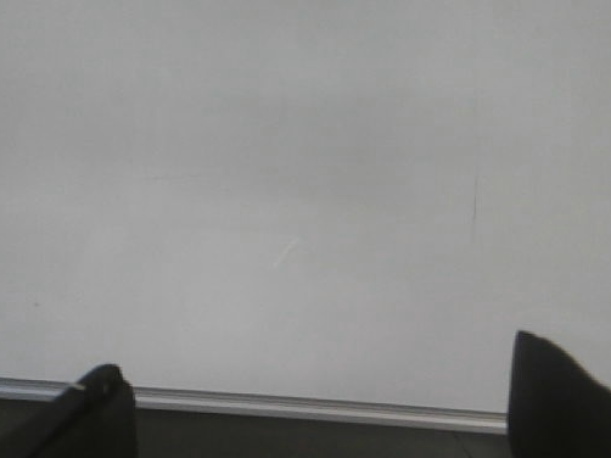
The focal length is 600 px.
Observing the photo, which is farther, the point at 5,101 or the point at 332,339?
the point at 332,339

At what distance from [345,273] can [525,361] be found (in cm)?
24.7

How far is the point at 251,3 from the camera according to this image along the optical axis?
0.959 feet

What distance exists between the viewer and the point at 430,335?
0.367 meters

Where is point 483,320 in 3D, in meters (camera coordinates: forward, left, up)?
(0.360, -0.107, -0.055)

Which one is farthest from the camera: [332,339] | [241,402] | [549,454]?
[241,402]

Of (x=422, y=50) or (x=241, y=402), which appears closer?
(x=422, y=50)

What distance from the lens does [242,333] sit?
0.380m

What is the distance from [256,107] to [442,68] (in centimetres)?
9.6

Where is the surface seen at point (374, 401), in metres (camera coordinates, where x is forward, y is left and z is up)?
(0.395, -0.046, -0.114)

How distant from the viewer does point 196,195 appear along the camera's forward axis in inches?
13.40

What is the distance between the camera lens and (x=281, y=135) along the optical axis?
32.0cm

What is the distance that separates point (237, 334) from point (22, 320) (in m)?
0.140

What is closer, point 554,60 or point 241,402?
point 554,60

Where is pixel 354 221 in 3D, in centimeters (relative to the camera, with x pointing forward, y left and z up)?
(33.9, -2.8, 0.4)

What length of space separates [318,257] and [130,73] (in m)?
0.142

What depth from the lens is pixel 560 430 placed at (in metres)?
0.094

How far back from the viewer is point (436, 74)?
0.300 metres

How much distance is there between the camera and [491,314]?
1.173ft

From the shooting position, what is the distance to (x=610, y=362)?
1.194ft

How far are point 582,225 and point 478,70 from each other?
106 millimetres

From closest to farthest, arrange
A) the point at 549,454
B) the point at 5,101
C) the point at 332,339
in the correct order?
the point at 549,454 → the point at 5,101 → the point at 332,339

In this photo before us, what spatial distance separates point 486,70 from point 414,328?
6.18 inches
